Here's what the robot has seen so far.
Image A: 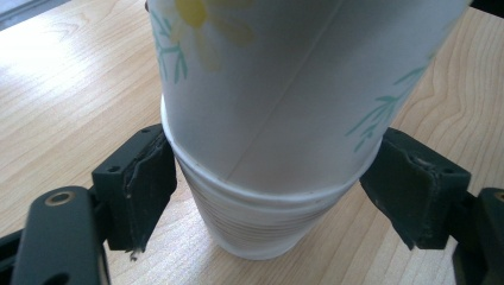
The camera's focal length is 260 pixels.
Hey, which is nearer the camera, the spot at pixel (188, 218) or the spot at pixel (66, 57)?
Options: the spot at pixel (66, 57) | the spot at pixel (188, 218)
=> the spot at pixel (188, 218)
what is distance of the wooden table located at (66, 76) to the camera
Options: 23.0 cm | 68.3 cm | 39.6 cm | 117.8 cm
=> 23.0 cm
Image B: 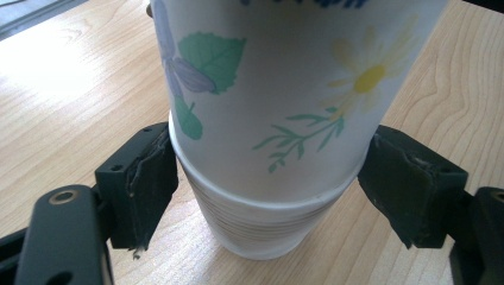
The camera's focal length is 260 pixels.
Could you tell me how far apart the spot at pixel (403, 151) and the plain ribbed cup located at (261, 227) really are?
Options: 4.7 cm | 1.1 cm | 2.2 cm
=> 4.7 cm
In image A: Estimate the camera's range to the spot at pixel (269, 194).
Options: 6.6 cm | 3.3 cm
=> 6.6 cm
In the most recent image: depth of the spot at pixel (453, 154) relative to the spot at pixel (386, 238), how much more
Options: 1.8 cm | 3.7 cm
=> 3.7 cm
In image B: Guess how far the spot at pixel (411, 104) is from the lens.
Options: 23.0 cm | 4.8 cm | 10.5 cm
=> 23.0 cm
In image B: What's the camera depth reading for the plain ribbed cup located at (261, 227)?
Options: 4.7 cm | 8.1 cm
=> 8.1 cm
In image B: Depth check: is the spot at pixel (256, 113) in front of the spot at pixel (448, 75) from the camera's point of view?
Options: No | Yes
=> Yes
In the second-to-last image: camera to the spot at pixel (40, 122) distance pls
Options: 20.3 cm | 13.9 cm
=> 20.3 cm
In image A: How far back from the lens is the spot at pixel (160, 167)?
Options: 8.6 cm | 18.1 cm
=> 8.6 cm
